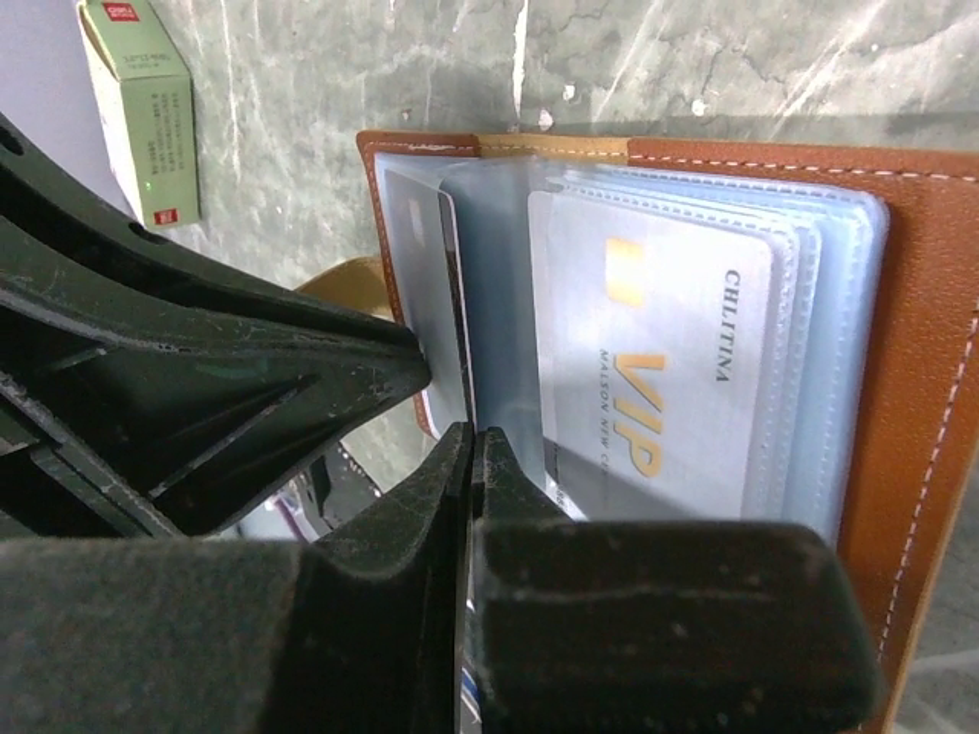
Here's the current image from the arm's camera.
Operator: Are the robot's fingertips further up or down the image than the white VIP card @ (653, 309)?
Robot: down
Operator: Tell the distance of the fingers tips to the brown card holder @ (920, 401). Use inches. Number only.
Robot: 3.7
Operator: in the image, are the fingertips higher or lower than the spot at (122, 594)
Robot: higher
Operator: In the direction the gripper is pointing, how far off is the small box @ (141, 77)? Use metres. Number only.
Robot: 0.195
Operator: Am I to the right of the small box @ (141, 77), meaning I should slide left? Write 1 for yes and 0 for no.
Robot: 1
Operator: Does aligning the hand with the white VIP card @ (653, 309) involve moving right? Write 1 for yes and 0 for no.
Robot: 1
